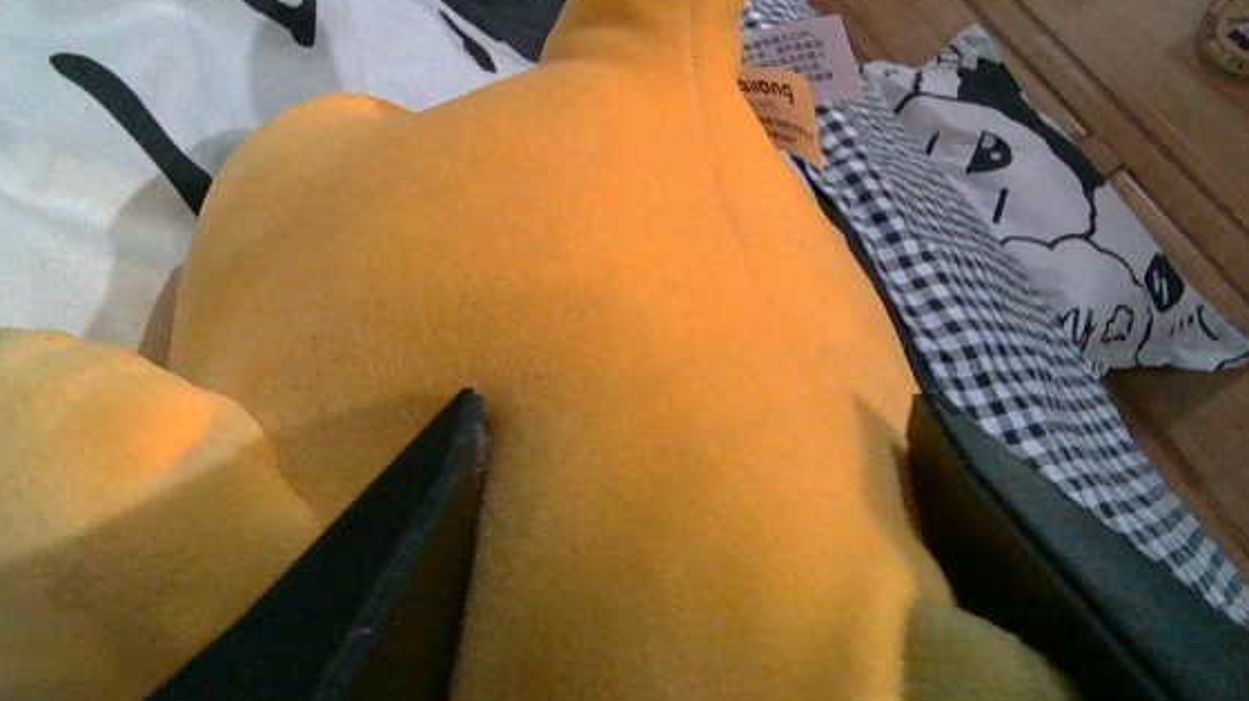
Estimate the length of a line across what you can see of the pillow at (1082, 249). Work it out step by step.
Physical size ≈ 61.7 cm
Endpoints: (922, 65), (1188, 371)
Size in pixels = √((1188 - 922)² + (371 - 65)²) = 405 px
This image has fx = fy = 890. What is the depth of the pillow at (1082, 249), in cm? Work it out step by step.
Distance = focal length · physical size / size in pixels = 890 · 61.7 / 405 = 135.6 cm
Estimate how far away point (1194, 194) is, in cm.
134.8
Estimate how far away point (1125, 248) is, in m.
1.267
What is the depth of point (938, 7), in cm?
169.4
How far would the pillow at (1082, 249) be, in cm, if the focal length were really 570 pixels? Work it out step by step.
Distance = focal length · physical size / size in pixels = 570 · 61.7 / 405 = 86.8 cm
